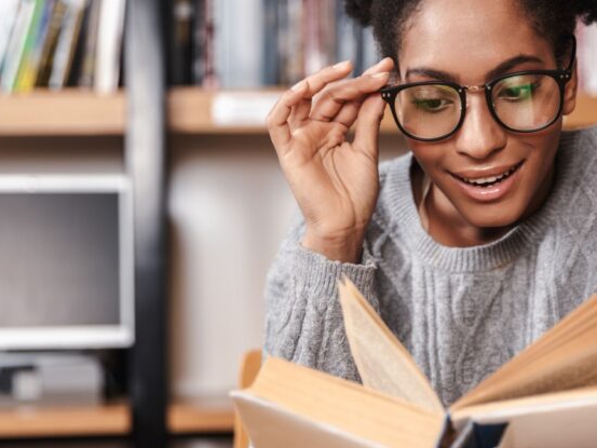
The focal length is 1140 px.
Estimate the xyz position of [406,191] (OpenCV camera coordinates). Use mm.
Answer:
(131, -39, 1381)

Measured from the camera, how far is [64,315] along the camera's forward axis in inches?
99.4

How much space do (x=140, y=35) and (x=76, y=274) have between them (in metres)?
0.55

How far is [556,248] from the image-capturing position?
127 cm

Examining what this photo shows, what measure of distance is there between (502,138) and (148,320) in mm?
1459

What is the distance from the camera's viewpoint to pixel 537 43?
3.88ft

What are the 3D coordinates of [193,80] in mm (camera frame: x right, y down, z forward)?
(-230, -315, 2521)

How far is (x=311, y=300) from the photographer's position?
43.2 inches

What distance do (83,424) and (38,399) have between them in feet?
0.66

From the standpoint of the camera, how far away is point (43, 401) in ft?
8.02

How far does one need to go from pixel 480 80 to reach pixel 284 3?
1.48 m

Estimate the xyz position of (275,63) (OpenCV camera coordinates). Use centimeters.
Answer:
(-5, -36, 255)

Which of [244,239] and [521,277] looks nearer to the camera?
[521,277]

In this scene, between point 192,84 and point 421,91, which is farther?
point 192,84

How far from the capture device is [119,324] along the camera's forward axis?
2.54m

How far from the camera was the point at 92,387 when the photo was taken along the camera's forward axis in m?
2.48

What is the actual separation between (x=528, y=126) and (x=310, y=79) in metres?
0.23

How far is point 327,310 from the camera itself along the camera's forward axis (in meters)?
1.10

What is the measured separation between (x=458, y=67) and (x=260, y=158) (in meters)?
1.69

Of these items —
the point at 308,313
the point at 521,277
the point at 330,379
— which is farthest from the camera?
the point at 521,277

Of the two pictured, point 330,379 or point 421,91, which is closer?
point 330,379

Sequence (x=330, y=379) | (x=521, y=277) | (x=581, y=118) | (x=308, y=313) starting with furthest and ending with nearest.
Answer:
(x=581, y=118) > (x=521, y=277) > (x=308, y=313) > (x=330, y=379)

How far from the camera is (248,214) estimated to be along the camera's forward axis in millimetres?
2805
